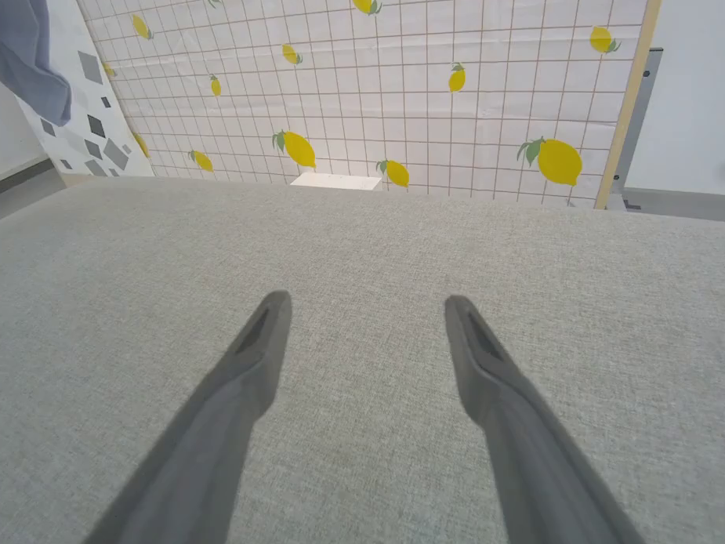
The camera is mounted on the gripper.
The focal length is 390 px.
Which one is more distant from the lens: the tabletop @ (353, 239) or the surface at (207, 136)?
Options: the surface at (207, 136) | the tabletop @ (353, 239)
the surface at (207, 136)
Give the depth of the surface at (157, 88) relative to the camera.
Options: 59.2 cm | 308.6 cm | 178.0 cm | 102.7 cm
102.7 cm
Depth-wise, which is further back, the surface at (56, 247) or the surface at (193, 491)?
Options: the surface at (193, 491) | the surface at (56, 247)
the surface at (56, 247)
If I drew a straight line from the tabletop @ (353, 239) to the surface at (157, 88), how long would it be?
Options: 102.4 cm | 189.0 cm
102.4 cm
